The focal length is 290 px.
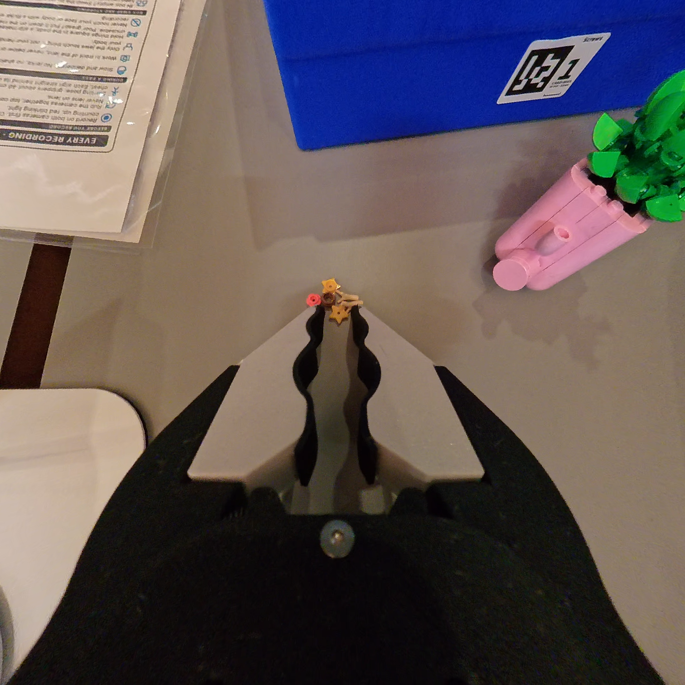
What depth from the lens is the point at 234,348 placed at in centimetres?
14.8

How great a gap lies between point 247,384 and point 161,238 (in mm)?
122

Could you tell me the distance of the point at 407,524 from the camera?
0.052 metres

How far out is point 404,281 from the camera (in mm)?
158

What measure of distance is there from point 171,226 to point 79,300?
0.061m

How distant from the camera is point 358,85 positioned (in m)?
0.138

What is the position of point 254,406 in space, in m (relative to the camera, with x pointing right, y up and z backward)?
(-0.025, -0.018, -0.081)

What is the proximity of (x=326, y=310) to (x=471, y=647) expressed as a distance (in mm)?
130

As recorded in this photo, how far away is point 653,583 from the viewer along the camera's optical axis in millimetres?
129

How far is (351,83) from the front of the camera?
0.446 ft

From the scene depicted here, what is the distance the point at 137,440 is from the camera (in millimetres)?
134

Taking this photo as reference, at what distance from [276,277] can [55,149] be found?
6.06 inches

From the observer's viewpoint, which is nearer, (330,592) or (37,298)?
(330,592)

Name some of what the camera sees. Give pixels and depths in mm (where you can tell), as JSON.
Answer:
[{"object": "laminated sheet", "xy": [74, 148], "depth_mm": 169}, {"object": "blue box", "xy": [407, 74], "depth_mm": 136}, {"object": "red round stud", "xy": [313, 299]}, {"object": "pink lego pot", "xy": [563, 244], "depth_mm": 110}, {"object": "white board", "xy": [55, 463], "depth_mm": 131}]

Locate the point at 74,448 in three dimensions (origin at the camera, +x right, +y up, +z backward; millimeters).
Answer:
(-123, -49, -132)

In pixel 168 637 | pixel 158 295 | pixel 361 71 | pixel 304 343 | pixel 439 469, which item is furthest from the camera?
pixel 158 295

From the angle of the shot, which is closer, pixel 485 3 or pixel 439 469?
pixel 439 469

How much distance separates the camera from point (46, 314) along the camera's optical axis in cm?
14.9
